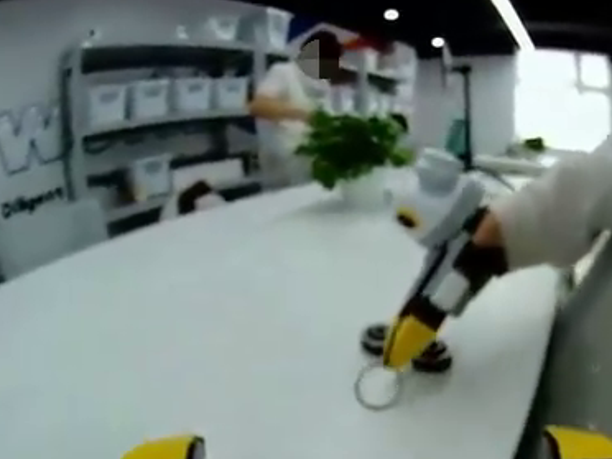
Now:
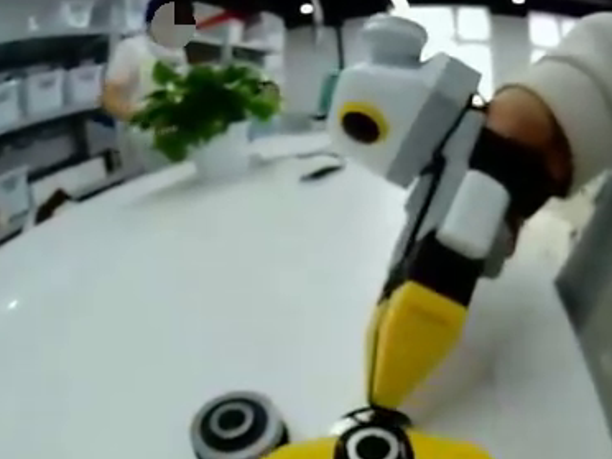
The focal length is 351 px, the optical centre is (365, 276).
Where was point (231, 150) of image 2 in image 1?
[372, 186]
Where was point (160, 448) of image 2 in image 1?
[340, 344]
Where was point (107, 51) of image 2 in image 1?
[252, 66]
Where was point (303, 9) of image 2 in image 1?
[434, 42]
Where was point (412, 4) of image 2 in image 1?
[537, 46]
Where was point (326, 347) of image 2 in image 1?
hidden
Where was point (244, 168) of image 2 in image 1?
[380, 201]
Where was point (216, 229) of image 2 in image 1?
[363, 249]
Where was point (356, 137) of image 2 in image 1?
moved
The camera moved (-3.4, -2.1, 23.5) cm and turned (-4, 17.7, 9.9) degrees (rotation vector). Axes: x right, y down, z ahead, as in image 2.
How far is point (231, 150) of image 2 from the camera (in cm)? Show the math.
Same point in image 1: (372, 186)
Lens distortion: too large to triangulate
Depth ≈ 72.2 cm
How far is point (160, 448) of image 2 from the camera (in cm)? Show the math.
Same point in image 1: (340, 344)
Lens distortion: too large to triangulate
Depth ≈ 13.5 cm
